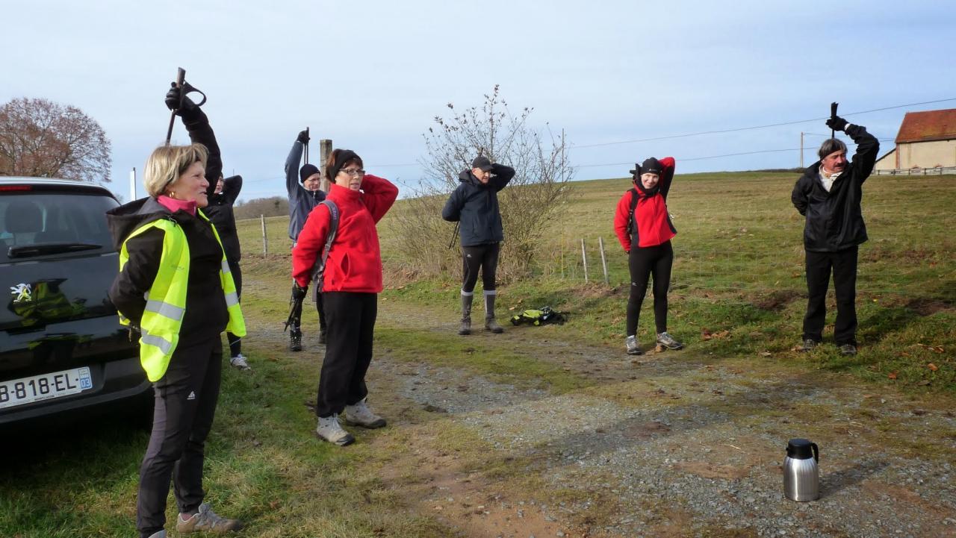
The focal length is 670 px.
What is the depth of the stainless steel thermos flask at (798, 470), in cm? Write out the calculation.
Edge pixels: (801, 438), (800, 502)
Actual size: about 32.5 cm
Size in pixels = sqrt((801 - 800)^2 + (502 - 438)^2) = 64 px
Depth = focal length * actual size / size in pixels = 670 * 32.5 / 64 = 340.2 cm
